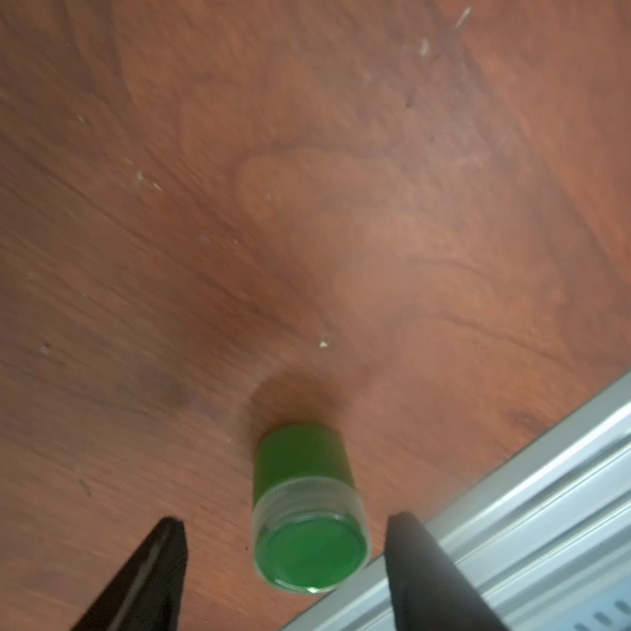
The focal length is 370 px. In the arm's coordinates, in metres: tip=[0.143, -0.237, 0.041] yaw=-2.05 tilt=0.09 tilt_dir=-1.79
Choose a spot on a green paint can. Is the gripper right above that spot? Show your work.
Green paint can: at (307, 509)
Going straight down, the gripper lands at: (288, 495)
Gap right in the picture ≈ 0.005 m
Gap up in the picture ≈ -0.001 m
Picture right, in the arm's axes = (cos(yaw), sin(yaw)) = (cos(-2.05), sin(-2.05)) = (-0.461, -0.887)
Picture up, in the arm's axes = (-sin(yaw), cos(yaw)) = (0.887, -0.461)
Move = gap right × picture right + gap up × picture up = 0.005 × (-0.461, -0.887) + (-0.001) × (0.887, -0.461) = (-0.003, -0.004) m
Target = tip + move = (0.143, -0.237) + (-0.003, -0.004) = (0.140, -0.241) m
Length of the move = √((-0.003)² + (-0.004)²) = 0.005 m
Lined up (within 0.02 m)? 0.005 < 0.02, so yes
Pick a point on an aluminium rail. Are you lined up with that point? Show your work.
Aluminium rail: at (625, 434)
Going straight down, the gripper lands at: (288, 495)
Gap right in the picture ≈ 0.130 m
Gap up in the picture ≈ -0.012 m (measured parallel to the ground, though from here the point appears above the landing spot)
Picture right, in the arm's axes = (cos(yaw), sin(yaw)) = (cos(-2.05), sin(-2.05)) = (-0.461, -0.887)
Picture up, in the arm's axes = (-sin(yaw), cos(yaw)) = (0.887, -0.461)
Move = gap right × picture right + gap up × picture up = 0.130 × (-0.461, -0.887) + (-0.012) × (0.887, -0.461) = (-0.071, -0.110) m
Target = tip + move = (0.143, -0.237) + (-0.071, -0.110) = (0.072, -0.347) m
Length of the move = √((-0.071)² + (-0.110)²) = 0.131 m
Lined up (within 0.02 m)? 0.131 ≥ 0.02, so no
